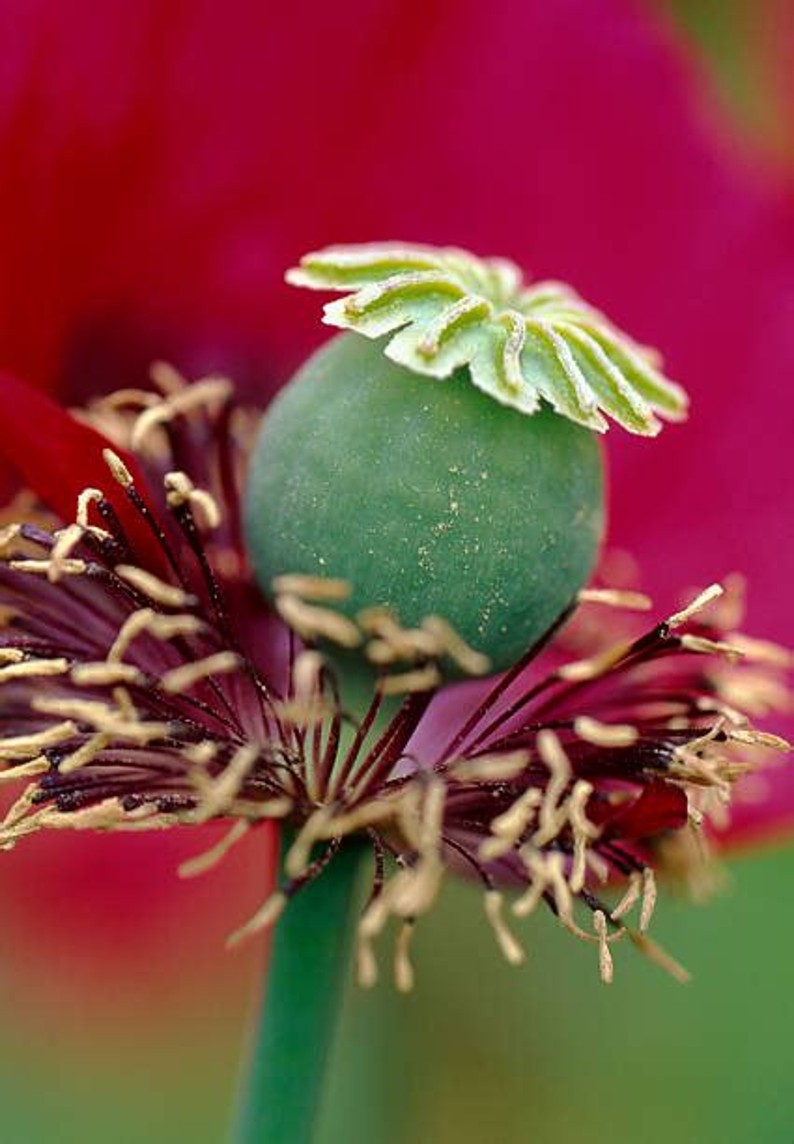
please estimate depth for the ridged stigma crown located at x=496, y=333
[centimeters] Roughly 17 cm.
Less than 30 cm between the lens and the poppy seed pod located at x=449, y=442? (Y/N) Y
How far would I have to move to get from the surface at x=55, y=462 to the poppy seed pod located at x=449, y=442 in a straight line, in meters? About 0.02 m, straight-line.
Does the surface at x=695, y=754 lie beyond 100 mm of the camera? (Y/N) Y
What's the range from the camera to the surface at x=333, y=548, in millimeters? It's 174 mm away.
